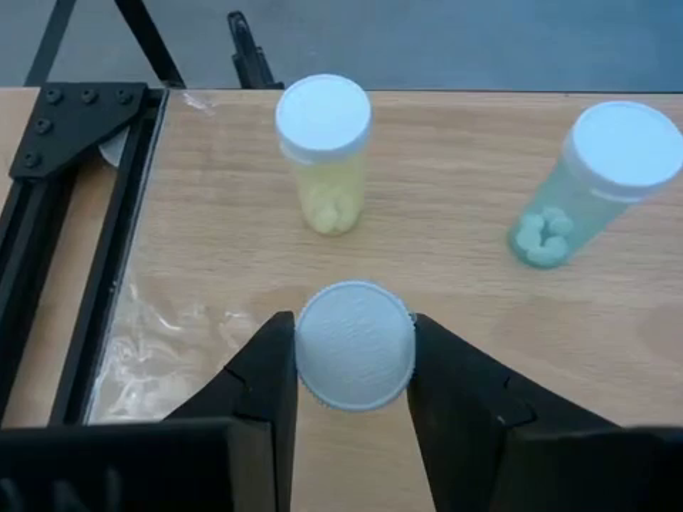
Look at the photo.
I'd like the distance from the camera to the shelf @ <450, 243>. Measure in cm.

Estimated at 17.5 centimetres.

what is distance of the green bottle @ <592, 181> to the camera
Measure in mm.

It's 116 millimetres away.

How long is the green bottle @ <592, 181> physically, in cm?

Around 6.2 centimetres, longest side.

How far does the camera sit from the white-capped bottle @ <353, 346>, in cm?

About 9.9 centimetres.

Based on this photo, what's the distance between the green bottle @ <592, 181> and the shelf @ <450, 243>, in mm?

Somewhere around 63 millimetres.

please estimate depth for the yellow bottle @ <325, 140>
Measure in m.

It's 0.125 metres away.

